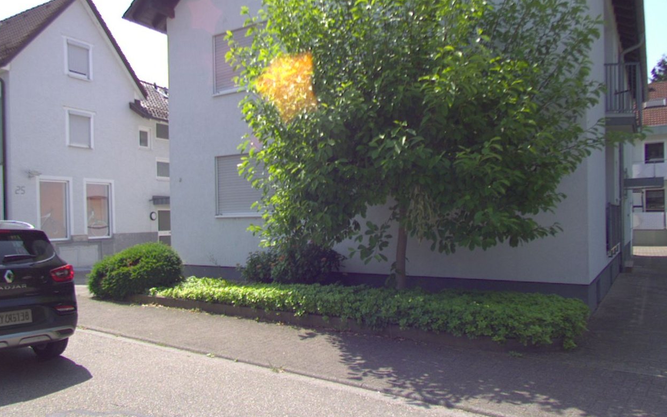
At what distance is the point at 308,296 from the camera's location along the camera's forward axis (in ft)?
24.3

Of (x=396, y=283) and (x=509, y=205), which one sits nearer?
(x=509, y=205)

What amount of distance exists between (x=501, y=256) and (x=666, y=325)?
234 cm

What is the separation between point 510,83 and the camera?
6.33 m

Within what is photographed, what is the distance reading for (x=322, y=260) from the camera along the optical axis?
9.27 m

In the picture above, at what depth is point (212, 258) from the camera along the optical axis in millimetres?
12022

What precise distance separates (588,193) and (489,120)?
314 cm

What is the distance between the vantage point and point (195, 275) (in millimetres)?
12326

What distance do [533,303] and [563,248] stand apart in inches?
84.3

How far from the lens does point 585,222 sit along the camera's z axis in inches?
329

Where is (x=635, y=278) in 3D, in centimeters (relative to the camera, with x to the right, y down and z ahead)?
(719, 165, 1344)

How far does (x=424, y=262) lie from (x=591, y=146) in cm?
363

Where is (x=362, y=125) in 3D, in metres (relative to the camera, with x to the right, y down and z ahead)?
(0.35, -0.99, 6.63)

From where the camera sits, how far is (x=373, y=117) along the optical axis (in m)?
6.49

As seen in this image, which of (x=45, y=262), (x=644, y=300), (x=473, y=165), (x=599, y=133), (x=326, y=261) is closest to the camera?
(x=45, y=262)

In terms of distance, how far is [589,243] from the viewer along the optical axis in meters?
8.30

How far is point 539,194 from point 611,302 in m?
4.02

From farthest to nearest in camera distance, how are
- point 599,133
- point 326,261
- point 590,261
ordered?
point 326,261 → point 590,261 → point 599,133

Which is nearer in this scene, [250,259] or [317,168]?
[317,168]

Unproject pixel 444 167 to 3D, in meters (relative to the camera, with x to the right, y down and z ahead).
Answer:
(1.27, -0.46, 6.32)

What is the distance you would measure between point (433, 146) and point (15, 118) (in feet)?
53.0

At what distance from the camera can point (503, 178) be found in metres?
6.33

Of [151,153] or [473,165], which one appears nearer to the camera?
[473,165]
